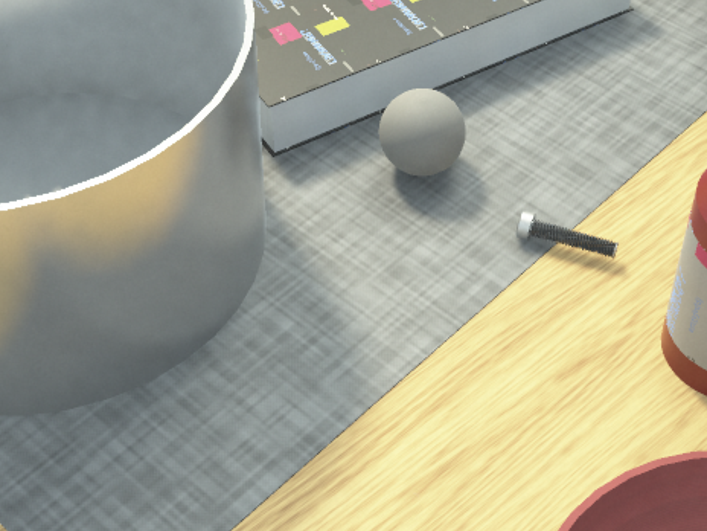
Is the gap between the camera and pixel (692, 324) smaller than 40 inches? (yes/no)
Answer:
yes
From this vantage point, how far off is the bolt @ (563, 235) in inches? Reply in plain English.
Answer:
The depth of the bolt @ (563, 235) is 22.8 inches.
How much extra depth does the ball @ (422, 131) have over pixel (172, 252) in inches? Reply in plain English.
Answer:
Behind pixel (172, 252), at a greater camera distance, sits the ball @ (422, 131), by 3.5 inches.
